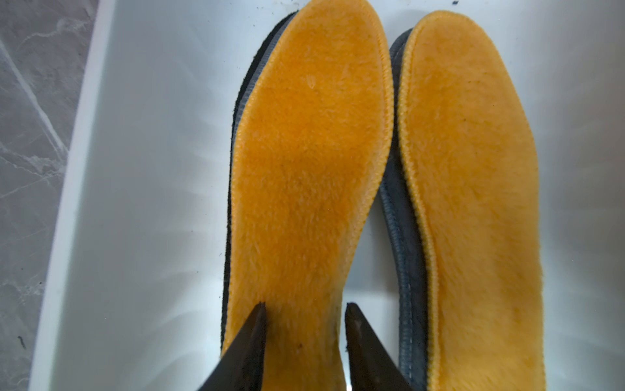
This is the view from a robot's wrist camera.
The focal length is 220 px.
Which way across the photo must the dark grey insole at [402, 220] be dragged so that it reaches the orange insole at [304, 152]? Answer right or left. -> Left.
Down or up — which way should the gripper shift in the frame to retreat from the dark grey insole at [402, 220]? -> Down.
Does the orange insole at [304, 152] need to move down or up in the image so that it reaches the dark grey insole at [402, 220]? -> Down.
